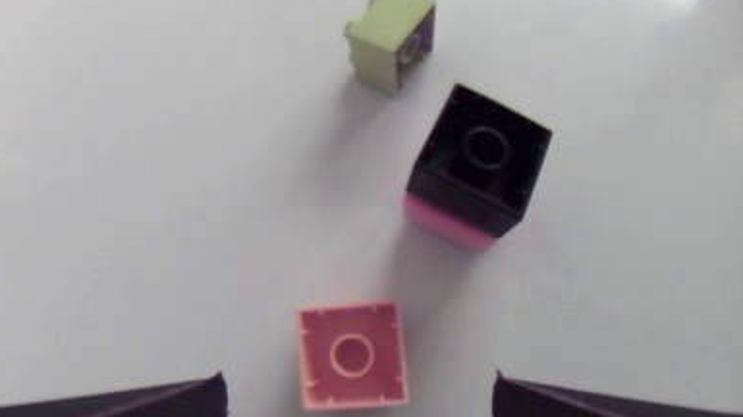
Measured from the camera, the red duplo brick at (x=354, y=358) is 0.13 m away.
Measured from the camera, the black brick at (x=477, y=161) is 0.11 m away.
Measured from the camera, the lime-green brick at (x=392, y=37) is 0.13 m away.
Taking depth into account, the black brick at (x=477, y=161) and the red duplo brick at (x=354, y=358) are 0.07 m apart.
The width of the red duplo brick at (x=354, y=358) is 0.03 m.
